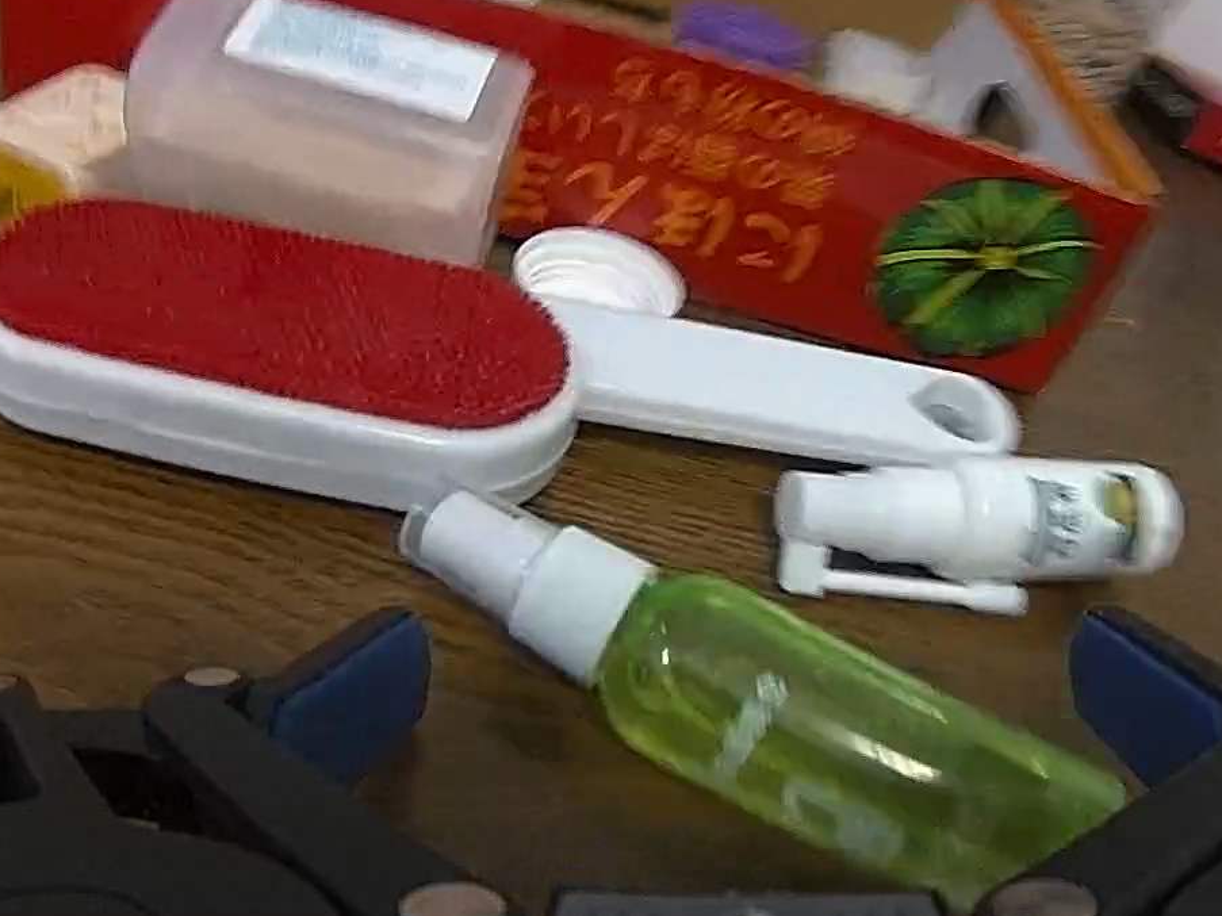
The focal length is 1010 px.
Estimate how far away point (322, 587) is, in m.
0.165
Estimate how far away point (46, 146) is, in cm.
18.3
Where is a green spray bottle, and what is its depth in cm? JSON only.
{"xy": [708, 681], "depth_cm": 14.6}
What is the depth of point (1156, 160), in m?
0.545
